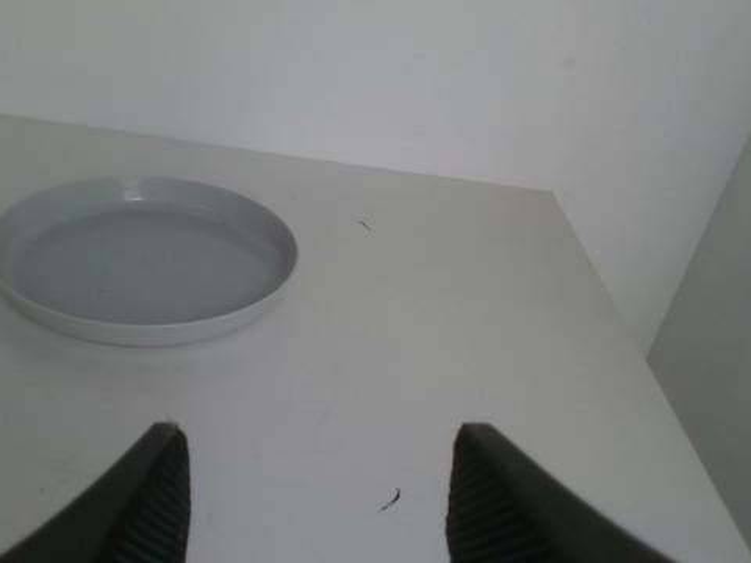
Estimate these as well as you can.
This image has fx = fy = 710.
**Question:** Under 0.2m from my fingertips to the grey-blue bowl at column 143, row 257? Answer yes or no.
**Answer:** no

